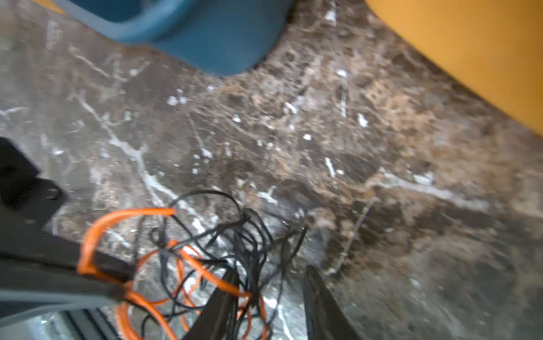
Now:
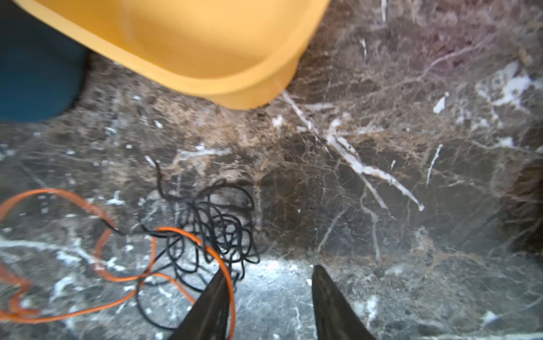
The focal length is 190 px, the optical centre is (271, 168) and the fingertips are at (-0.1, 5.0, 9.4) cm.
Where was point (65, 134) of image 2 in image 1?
[237, 97]
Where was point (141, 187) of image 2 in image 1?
[306, 195]
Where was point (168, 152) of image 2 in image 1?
[364, 165]
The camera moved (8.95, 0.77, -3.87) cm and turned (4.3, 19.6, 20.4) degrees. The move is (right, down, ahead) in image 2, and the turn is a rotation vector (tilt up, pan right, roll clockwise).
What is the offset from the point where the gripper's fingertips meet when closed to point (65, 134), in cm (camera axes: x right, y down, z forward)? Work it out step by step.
Same point in image 1: (237, 97)
Lens distortion: small
With the camera's turn undone = (237, 97) rotated by (-4.3, -19.6, -20.4) degrees = (141, 134)
Parallax in x = 141 − 65 = 76 px
Pixels from centre = 141 − 271 = -130 px
Depth = (focal length × move right − pixels from centre × move ahead) / parallax = (190 × 8.95 − (-130) × (-3.87)) / 76 = (1700.5 − 503.1) / 76 = 1197.4 / 76 = 15.8 cm
Right of the camera ≈ -17.2 cm
Down from the camera ≈ -2.6 cm
From the fingertips = (right, down, depth) − fingertips = (-17.2, -2.6, 15.8) − (-0.1, 5.0, 9.4) = (-17.1, -7.6, 6.4) cm
Between the fingers? no
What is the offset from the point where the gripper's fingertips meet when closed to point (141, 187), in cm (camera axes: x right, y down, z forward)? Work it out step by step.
Same point in image 1: (306, 195)
Lens distortion: small
With the camera's turn undone = (306, 195) rotated by (-4.3, -19.6, -20.4) degrees = (252, 207)
Parallax in x = 252 − 141 = 111 px
Pixels from centre = 252 − 271 = -19 px
Depth = (focal length × move right − pixels from centre × move ahead) / parallax = (190 × 8.95 − (-19) × (-3.87)) / 111 = (1700.5 − 73.53) / 111 = 1626.97 / 111 = 14.7 cm
Right of the camera = (x − centre x) × depth / focal length = (141 − 271) × 14.7 / 190 = -10.1 cm
Down from the camera = (y − centre y) × depth / focal length = (187 − 168) × 14.7 / 190 = 1.5 cm
From the fingertips = (right, down, depth) − fingertips = (-10.1, 1.5, 14.7) − (-0.1, 5.0, 9.4) = (-10.0, -3.5, 5.3) cm
Between the fingers? no
